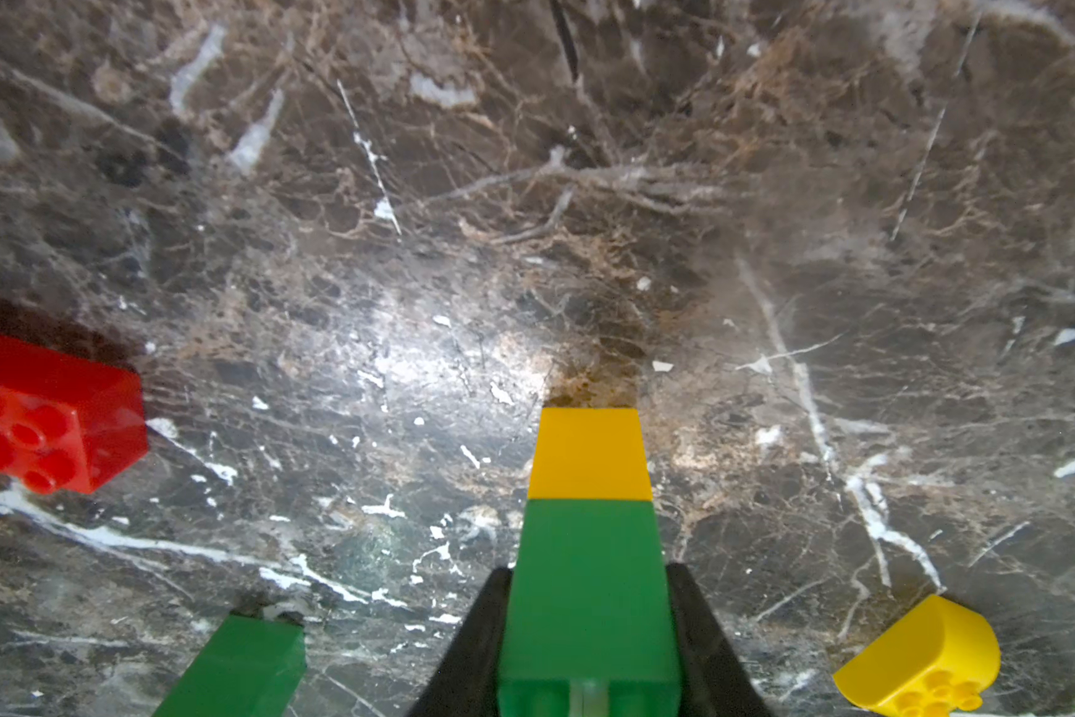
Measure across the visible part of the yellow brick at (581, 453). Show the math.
Real size ≈ 3.1 cm
Edge pixels: (535, 453), (645, 455)
Size in the image = sqrt((645 - 535)^2 + (455 - 453)^2) = 110 px
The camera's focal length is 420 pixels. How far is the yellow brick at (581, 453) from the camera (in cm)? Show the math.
Distance = focal length * real size / size in the image = 420 * 3.1 / 110 = 11.8 cm
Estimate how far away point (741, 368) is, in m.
0.132
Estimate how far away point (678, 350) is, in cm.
13.0
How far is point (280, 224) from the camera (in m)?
0.114
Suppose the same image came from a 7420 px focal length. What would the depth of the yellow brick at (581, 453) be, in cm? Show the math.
Distance = focal length * real size / size in the image = 7420 * 3.1 / 110 = 209.1 cm
